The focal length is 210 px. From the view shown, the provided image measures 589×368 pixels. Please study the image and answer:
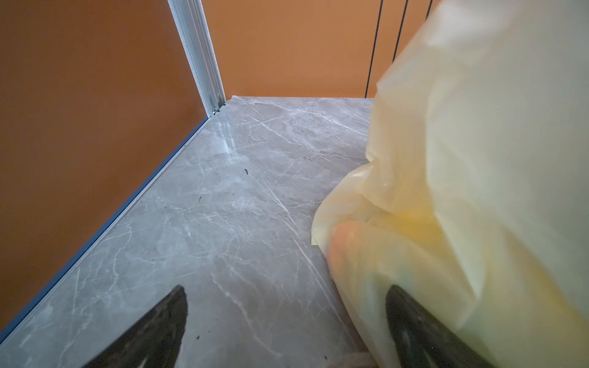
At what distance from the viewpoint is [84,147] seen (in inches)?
9.84

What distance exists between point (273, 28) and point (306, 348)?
1.476 feet

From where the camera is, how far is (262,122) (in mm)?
367

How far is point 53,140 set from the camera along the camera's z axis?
0.728ft

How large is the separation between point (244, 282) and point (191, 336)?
48 mm

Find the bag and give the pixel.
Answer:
[478,159]

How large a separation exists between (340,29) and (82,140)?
0.416 m

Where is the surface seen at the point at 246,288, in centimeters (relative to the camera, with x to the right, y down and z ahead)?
(-3.4, 8.4, 17.2)

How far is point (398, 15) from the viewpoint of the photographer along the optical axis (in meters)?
0.339

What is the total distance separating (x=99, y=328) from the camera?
0.525 feet

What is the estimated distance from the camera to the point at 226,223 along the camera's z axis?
0.220 meters

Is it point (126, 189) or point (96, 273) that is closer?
point (96, 273)

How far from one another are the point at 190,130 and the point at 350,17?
35.9 centimetres

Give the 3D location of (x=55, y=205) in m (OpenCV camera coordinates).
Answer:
(-0.257, 0.026, 0.228)

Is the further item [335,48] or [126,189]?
[335,48]

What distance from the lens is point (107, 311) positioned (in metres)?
0.168

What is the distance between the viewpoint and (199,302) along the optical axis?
167 mm

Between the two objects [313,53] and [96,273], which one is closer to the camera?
[96,273]
